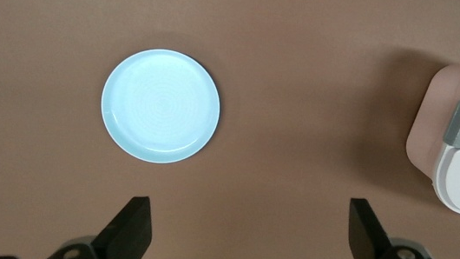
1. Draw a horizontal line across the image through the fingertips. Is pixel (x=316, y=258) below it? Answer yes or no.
Yes.
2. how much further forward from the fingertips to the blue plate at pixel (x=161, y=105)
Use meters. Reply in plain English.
Ignoring sideways offset, the blue plate at pixel (x=161, y=105) is ahead of the fingertips along the gripper's axis by 0.390 m.
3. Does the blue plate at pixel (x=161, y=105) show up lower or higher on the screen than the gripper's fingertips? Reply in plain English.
In the photo, the blue plate at pixel (x=161, y=105) appears higher than the gripper's fingertips.
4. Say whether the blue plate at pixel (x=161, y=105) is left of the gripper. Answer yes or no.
yes
